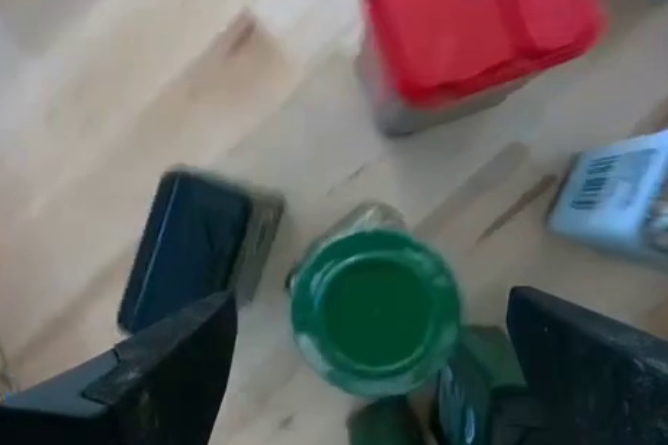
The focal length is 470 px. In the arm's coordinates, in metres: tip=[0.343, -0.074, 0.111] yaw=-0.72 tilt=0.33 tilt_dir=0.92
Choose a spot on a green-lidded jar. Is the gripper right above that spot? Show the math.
Green-lidded jar: at (376, 309)
Going straight down, the gripper lands at: (363, 299)
Gap right in the picture ≈ 0.003 m
Gap up in the picture ≈ -0.002 m
Picture right, in the arm's axes = (cos(yaw), sin(yaw)) = (cos(-0.72), sin(-0.72)) = (0.752, -0.659)
Picture up, in the arm's axes = (-sin(yaw), cos(yaw)) = (0.659, 0.752)
Move = gap right × picture right + gap up × picture up = 0.003 × (0.752, -0.659) + (-0.002) × (0.659, 0.752) = (0.001, -0.003) m
Target = tip + move = (0.343, -0.074) + (0.001, -0.003) = (0.344, -0.077) m
Distance to move = √(0.001² + (-0.003)²) = 0.003 m
Lined up (within 0.02 m)? 0.003 < 0.02, so yes
